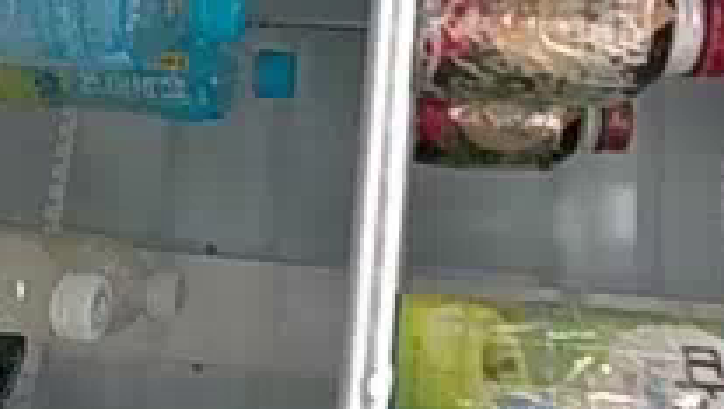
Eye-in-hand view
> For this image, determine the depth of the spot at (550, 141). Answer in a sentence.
In this image, the depth of the spot at (550, 141) is roughly 17.5 inches.
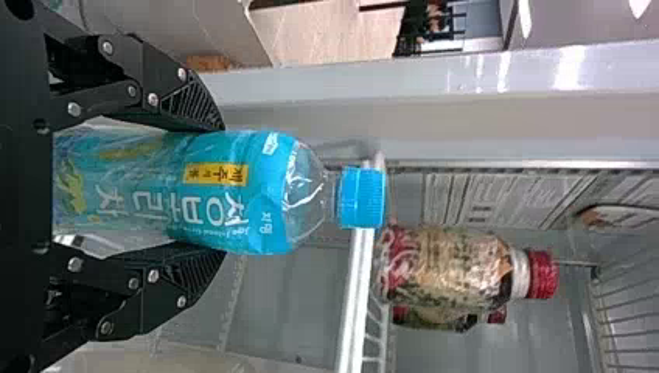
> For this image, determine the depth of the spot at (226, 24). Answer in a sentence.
In this image, the depth of the spot at (226, 24) is roughly 42.5 inches.
